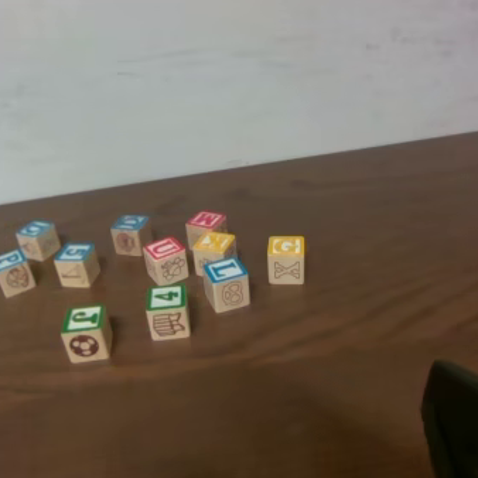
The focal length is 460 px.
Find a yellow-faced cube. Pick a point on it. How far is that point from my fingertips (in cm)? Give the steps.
Where the fingertips would meet: pixel (179, 412), depth ≈ 9.5 cm
Yellow-faced cube: pixel (287, 245), depth ≈ 39.0 cm
Ahead = object depth - fingertip depth = 39.0 - 9.5 = 29.5 cm
Right of the fingertips ≈ 9.1 cm
Down from the fingertips ≈ -3.4 cm
Distance = sqrt(ahead^2 + right^2 + down^2) = sqrt(29.5^2 + 9.1^2 + (-3.4)^2) = 31.1 cm
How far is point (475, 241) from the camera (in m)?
0.414
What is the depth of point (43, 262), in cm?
47.7
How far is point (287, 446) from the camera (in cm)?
26.6
